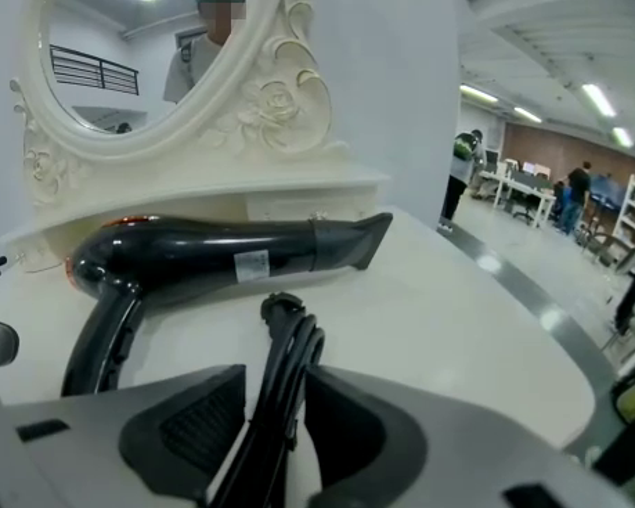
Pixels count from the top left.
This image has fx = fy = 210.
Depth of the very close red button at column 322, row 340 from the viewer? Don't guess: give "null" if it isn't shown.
null
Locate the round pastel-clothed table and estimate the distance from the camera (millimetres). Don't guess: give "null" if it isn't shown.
null
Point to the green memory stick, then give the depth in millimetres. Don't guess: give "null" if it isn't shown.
null
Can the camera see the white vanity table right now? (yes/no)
Yes.
